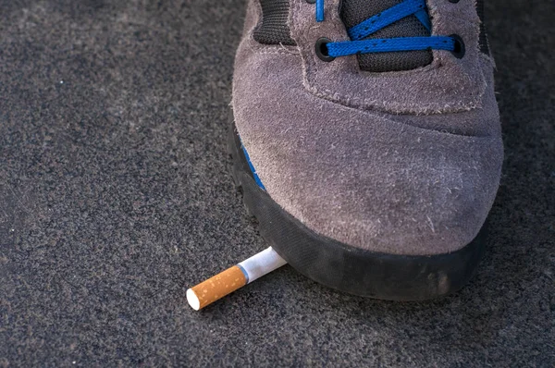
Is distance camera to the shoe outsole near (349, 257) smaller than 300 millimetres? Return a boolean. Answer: False
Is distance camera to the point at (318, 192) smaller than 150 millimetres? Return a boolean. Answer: False
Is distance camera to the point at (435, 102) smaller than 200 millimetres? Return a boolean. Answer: False
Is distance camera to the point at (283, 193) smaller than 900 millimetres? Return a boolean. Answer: True
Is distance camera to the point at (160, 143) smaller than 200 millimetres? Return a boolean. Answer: False
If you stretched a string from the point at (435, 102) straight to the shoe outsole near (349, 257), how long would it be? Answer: ~67 millimetres.
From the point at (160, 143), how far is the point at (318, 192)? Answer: ~99 millimetres.
